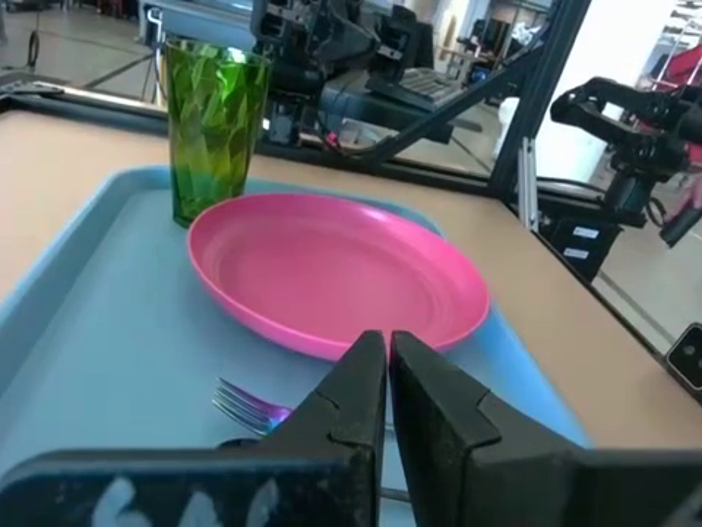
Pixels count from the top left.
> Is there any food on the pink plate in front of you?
No, the pink plate is empty.
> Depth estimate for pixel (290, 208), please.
approximately 468 millimetres
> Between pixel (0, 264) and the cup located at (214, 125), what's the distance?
approximately 194 millimetres
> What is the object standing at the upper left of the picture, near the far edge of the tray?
A green drinking cup
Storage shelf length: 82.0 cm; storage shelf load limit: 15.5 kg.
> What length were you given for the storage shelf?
82.0 cm
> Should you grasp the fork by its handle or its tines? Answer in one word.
Handle
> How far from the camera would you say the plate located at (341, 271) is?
approximately 428 millimetres
